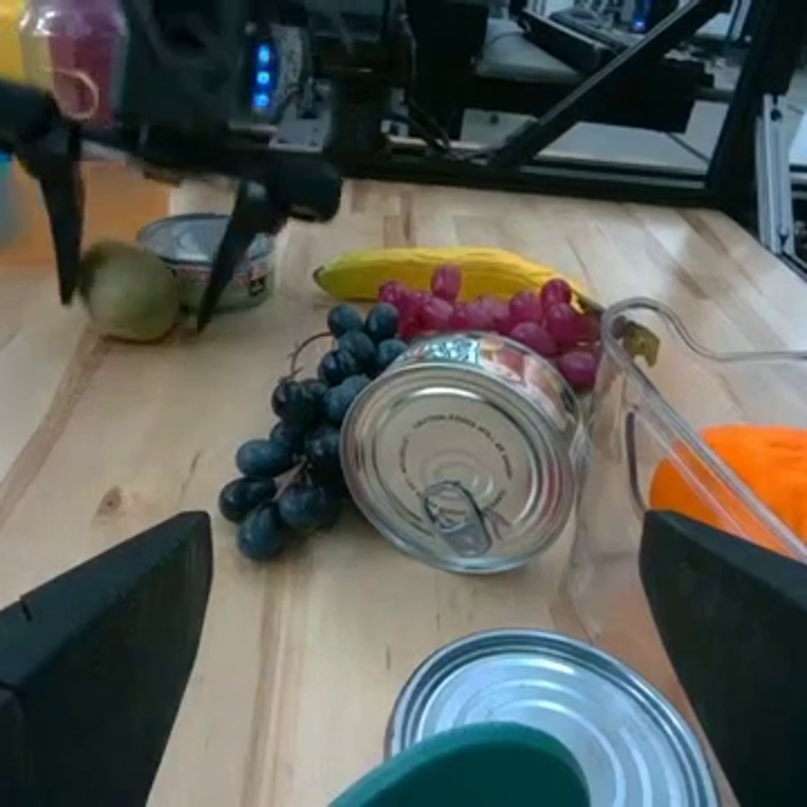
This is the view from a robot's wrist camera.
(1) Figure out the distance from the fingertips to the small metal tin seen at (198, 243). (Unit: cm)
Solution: approx. 36.8 centimetres
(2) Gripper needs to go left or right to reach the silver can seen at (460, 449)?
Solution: right
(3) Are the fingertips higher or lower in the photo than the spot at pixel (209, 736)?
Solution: higher
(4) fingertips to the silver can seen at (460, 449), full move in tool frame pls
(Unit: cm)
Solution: 2.2 centimetres to the right, 4.1 centimetres down, 13.3 centimetres forward
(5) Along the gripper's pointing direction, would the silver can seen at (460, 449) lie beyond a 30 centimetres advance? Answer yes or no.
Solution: no
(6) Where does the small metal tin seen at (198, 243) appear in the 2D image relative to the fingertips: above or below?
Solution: above
